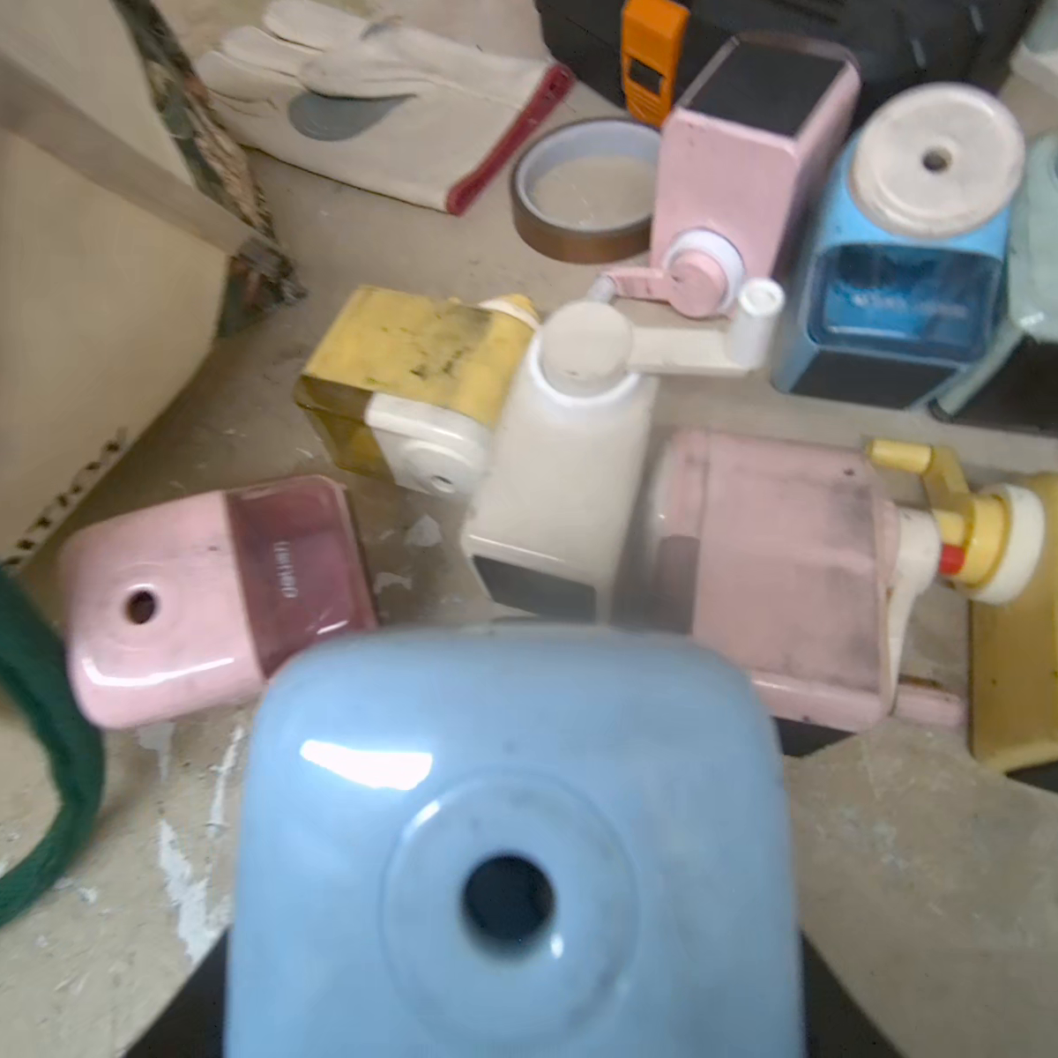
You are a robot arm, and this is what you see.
### From the camera's view, is it untrue that the pink sharpener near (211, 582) is not to the right of the brown tape roll?
Options: yes | no
no

### If you edit the photo so the brown tape roll and the pink sharpener trade places, would the pink sharpener then be on the left or right of the brown tape roll?
Options: right | left
right

### Were both items moved onto the same ray from the camera without changing their distances, which would be the occluder, the brown tape roll or the pink sharpener?
Options: the pink sharpener | the brown tape roll
the pink sharpener

### Of the statements the brown tape roll is nearer or the pink sharpener is nearer, regarding closeness to the lens, which one holds?
Options: the pink sharpener is nearer | the brown tape roll is nearer
the pink sharpener is nearer

### After rotating the image 180 degrees, would the pink sharpener be shown lower than the brown tape roll?
Options: no | yes
no

